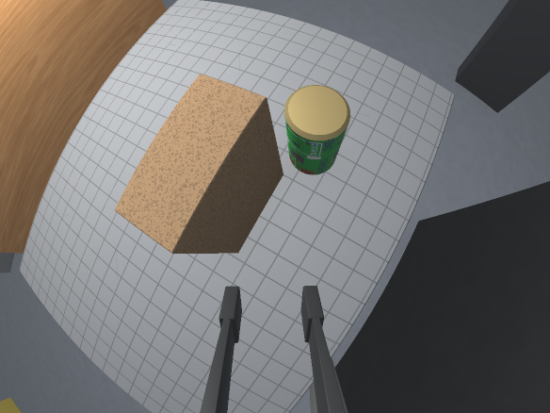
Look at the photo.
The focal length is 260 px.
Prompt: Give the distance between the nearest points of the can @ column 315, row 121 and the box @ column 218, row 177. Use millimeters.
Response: 18

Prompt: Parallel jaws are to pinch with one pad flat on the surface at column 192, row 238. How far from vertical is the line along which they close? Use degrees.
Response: 90

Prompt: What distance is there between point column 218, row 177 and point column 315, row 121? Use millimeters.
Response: 120

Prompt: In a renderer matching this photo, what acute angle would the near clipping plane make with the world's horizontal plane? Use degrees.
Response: 11

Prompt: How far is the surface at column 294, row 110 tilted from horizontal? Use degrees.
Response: 0

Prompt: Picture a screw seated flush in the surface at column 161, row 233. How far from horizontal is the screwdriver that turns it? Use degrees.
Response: 90

